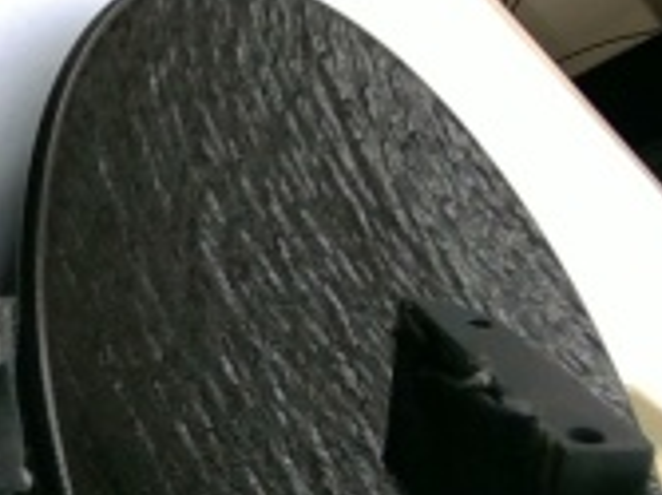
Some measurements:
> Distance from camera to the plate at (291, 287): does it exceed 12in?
No
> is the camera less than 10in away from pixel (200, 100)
Yes
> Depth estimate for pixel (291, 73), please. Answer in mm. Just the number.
195
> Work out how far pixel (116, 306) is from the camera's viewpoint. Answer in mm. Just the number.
125
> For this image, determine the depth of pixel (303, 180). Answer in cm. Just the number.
19.0
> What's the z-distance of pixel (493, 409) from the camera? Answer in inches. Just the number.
3.2
